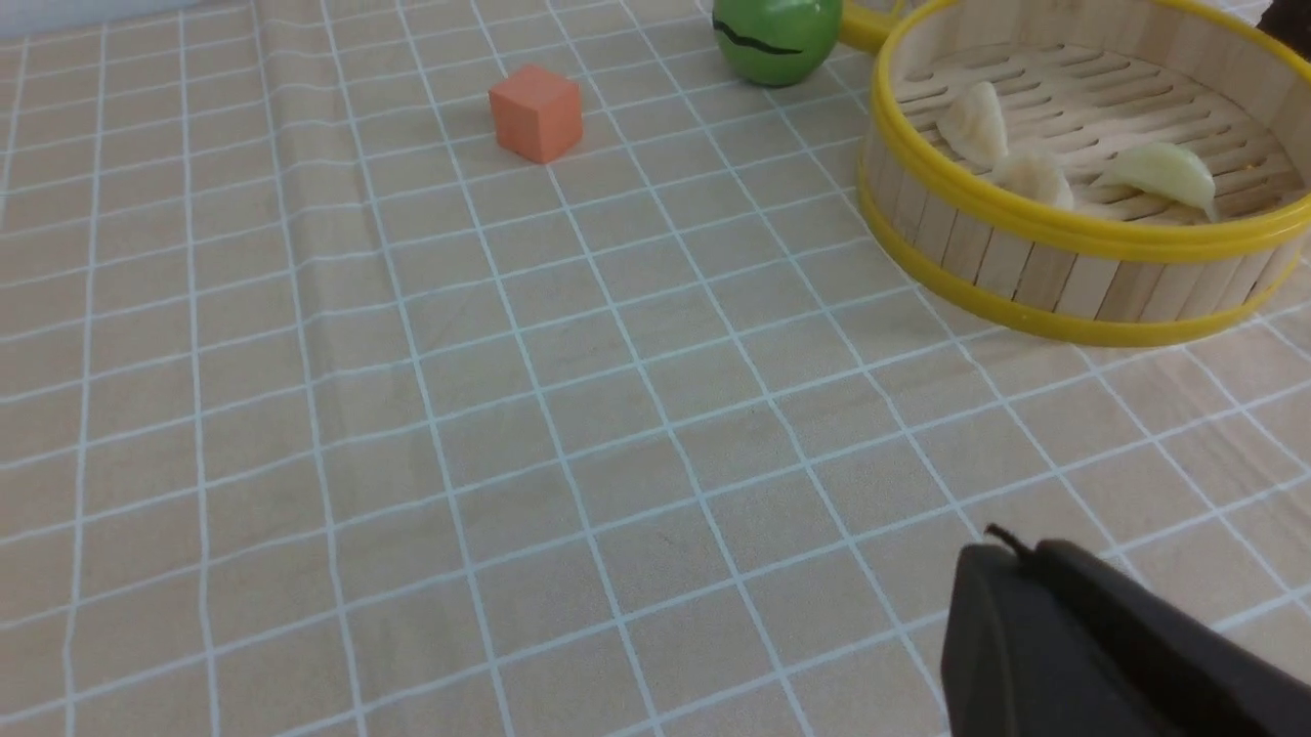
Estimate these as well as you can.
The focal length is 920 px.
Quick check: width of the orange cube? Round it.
Approximately 5 cm.
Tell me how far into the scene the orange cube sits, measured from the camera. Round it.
Approximately 50 cm.
